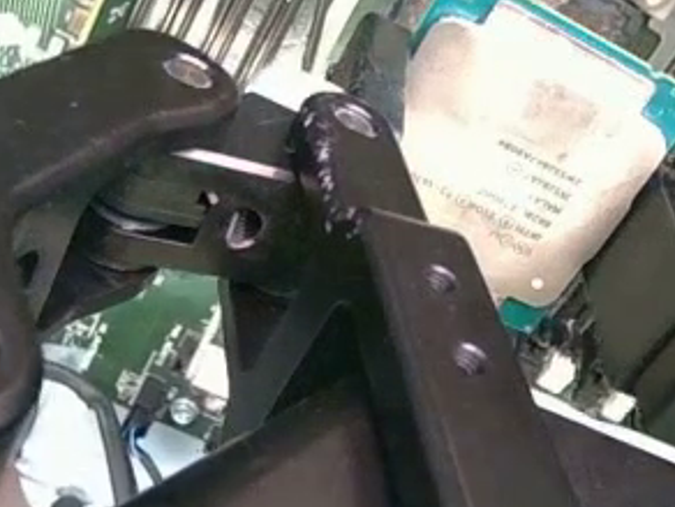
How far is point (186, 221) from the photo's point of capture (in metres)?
0.11

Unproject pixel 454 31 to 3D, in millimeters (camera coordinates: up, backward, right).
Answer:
(32, -131, 17)

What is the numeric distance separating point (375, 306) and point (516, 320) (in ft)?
0.27

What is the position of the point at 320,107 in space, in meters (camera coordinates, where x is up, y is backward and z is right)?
(0.018, -0.111, -0.002)

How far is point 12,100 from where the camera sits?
88 mm

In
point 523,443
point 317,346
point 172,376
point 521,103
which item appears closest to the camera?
point 523,443

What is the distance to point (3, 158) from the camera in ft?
0.27

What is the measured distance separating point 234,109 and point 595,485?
58 mm

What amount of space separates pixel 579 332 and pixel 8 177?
190 millimetres

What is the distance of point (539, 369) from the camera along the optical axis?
0.24 metres

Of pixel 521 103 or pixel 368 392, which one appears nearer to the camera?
pixel 368 392

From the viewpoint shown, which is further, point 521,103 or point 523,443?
point 521,103

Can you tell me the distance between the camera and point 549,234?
146 millimetres

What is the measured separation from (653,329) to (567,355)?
115 millimetres

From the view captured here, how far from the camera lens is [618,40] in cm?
20.4

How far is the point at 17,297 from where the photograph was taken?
70mm

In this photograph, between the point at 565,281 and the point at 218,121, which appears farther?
the point at 565,281

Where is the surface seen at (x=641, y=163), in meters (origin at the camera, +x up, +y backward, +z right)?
(0.014, -0.138, 0.048)

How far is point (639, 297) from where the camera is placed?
133 millimetres

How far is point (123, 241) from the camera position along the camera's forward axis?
102 millimetres

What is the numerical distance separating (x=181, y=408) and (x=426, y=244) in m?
0.20

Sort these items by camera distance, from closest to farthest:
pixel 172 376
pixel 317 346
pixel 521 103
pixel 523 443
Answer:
1. pixel 523 443
2. pixel 317 346
3. pixel 521 103
4. pixel 172 376
